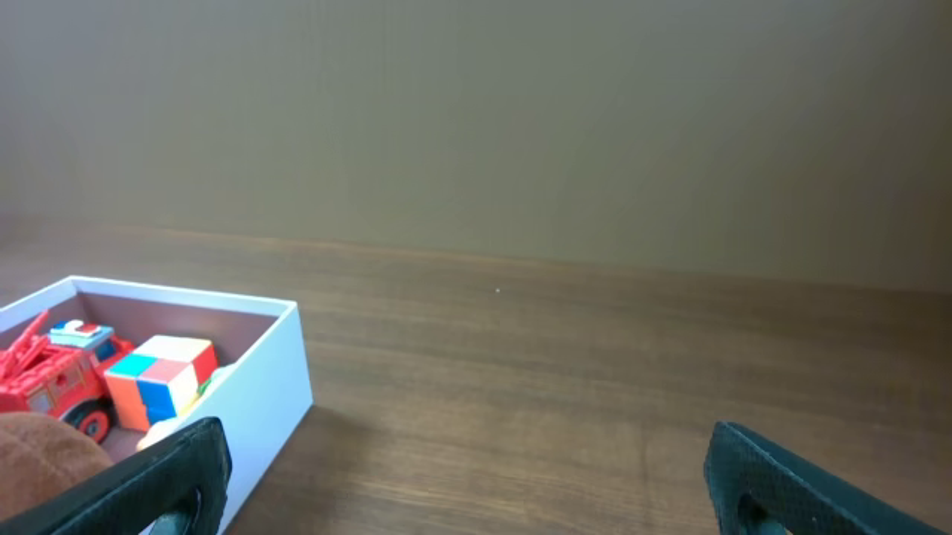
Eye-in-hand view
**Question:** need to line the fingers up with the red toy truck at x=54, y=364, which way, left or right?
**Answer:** Left.

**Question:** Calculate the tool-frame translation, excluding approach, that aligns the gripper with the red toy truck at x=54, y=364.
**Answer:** It's 267 millimetres left and 113 millimetres down.

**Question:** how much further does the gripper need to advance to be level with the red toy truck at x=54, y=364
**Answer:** Still 177 millimetres.

